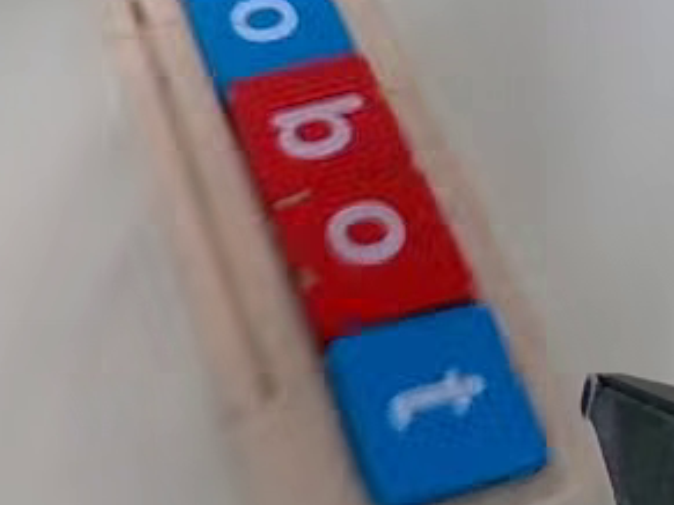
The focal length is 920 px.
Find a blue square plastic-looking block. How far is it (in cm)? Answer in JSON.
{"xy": [431, 399], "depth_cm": 13.4}
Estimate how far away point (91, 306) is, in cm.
18.7
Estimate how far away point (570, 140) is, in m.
0.189
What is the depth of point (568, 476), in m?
0.161
